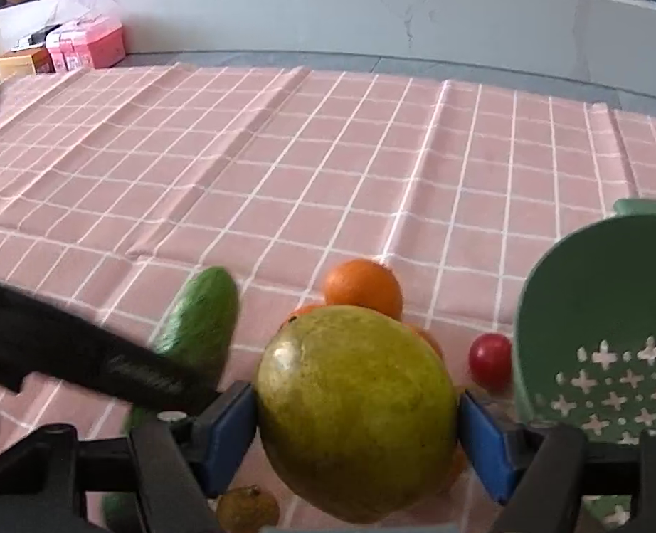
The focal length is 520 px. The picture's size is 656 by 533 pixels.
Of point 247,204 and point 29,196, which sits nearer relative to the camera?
point 247,204

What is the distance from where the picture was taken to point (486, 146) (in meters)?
0.45

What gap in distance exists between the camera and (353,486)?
118 millimetres

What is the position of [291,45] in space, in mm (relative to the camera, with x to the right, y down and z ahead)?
(-136, -779, 1771)

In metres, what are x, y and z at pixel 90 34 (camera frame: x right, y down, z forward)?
(-0.935, -0.899, 1.796)

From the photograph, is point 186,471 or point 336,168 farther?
point 336,168

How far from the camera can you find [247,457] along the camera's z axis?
24.7 centimetres

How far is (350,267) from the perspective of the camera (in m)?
0.29

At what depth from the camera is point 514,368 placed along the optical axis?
0.17 metres

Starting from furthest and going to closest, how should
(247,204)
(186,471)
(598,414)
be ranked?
(247,204) > (598,414) > (186,471)

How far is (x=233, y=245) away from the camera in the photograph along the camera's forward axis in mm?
366

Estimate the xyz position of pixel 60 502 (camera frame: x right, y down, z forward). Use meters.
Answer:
(-0.039, 0.034, 0.064)

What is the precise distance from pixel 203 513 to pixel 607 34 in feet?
5.78

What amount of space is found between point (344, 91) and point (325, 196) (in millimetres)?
196

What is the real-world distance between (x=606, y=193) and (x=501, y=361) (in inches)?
8.62

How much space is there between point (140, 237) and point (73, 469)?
331 mm

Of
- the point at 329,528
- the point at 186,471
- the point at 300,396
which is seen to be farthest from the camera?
the point at 329,528

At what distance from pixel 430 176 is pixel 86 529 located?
390mm

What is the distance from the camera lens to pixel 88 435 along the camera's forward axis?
0.850ft

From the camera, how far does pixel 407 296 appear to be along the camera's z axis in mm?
319

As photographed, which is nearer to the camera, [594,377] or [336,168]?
[594,377]

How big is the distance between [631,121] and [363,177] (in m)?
0.31

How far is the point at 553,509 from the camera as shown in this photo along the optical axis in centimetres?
6.2
